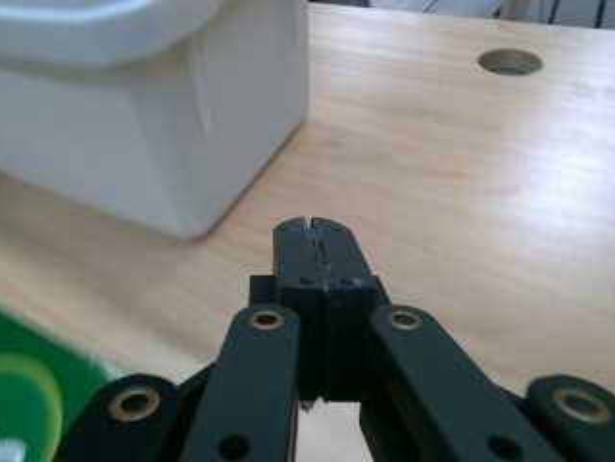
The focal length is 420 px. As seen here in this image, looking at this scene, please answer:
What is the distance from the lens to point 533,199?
0.825 ft

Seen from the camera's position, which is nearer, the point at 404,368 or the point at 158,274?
the point at 404,368

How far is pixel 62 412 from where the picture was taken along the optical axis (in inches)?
4.03

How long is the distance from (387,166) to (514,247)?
92mm

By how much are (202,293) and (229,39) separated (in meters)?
0.129

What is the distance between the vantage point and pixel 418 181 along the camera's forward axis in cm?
26.8

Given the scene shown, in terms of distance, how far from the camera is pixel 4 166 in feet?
0.933

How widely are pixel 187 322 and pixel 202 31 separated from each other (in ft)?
0.448

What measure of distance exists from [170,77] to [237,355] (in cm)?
14.3

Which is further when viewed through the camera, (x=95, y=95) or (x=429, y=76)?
(x=429, y=76)

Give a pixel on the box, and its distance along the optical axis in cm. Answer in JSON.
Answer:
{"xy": [108, 99], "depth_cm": 17.0}

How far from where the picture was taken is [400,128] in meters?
0.309

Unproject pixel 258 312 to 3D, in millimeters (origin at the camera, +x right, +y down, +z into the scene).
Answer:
(-9, 14, 74)

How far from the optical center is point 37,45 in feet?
0.489

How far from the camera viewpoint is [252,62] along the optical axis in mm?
226

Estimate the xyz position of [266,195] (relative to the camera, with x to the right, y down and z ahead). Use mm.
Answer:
(-27, -23, 268)

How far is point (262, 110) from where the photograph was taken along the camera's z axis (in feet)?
0.829

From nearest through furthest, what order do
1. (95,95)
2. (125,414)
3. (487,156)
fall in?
1. (125,414)
2. (95,95)
3. (487,156)
